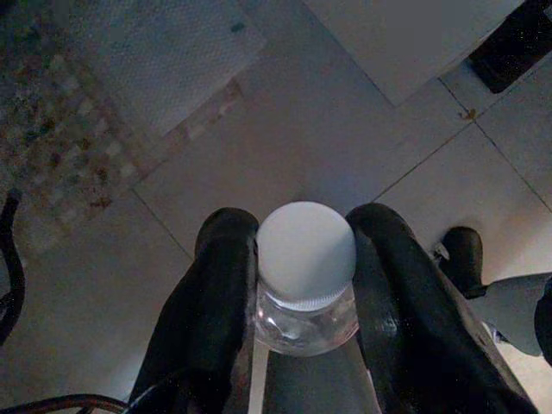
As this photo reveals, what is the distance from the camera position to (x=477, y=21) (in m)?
0.277

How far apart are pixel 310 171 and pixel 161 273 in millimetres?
355

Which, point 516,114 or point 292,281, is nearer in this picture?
point 292,281

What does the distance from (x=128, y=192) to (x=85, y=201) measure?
0.097 m

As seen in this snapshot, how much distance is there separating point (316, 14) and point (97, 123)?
0.462 metres

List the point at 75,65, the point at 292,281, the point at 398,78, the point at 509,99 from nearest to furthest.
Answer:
the point at 292,281 < the point at 398,78 < the point at 509,99 < the point at 75,65

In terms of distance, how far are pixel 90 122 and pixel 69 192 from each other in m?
0.150

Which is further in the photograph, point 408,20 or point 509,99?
point 509,99

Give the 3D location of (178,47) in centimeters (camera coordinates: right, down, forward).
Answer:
(-18.9, -29.5, 64.6)

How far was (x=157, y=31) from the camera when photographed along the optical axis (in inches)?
25.55

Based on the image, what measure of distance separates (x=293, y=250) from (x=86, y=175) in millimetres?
733

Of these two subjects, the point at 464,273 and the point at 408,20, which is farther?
the point at 464,273

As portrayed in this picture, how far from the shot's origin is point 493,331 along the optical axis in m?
0.526

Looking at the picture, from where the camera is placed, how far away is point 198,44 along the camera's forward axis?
2.101ft

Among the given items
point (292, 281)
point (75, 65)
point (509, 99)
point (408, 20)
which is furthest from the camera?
point (75, 65)

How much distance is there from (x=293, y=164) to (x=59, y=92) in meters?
0.491

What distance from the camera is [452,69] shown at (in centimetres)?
59.7

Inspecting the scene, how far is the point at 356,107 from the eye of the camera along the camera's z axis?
618 mm

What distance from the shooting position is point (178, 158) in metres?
0.669

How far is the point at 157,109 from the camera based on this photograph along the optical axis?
665 mm

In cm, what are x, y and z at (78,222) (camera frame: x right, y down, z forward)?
(-41.2, 3.1, 71.5)

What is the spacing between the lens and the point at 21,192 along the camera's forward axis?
730 mm

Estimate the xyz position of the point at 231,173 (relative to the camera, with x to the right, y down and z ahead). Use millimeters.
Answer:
(-91, -62, 656)
